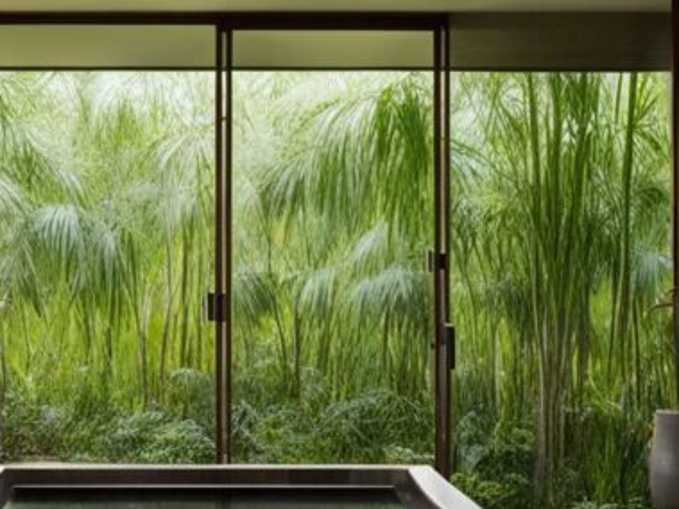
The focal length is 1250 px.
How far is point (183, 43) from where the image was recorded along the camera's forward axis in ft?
19.7

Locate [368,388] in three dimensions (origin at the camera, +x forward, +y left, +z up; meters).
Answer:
(5.90, -0.13, -0.63)

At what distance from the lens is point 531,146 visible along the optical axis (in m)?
5.85

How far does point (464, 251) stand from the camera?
5953 mm

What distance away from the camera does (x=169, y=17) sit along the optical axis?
6.02m

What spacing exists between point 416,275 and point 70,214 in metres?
1.65

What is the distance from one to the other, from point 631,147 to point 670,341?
864 millimetres

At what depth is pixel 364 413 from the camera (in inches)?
232

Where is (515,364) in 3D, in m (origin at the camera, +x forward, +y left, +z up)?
(5.81, -0.78, -0.50)

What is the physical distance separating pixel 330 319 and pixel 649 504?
63.7 inches

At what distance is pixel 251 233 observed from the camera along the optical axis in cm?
593

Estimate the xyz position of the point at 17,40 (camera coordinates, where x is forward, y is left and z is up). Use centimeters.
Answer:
(584, 153, 102)

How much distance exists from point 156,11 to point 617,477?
301 centimetres

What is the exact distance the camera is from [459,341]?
5.94m

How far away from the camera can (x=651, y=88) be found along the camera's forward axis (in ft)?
19.0

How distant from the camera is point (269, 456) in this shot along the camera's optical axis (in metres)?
5.91

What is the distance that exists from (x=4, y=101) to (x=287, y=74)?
4.42 feet

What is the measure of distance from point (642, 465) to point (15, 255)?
117 inches
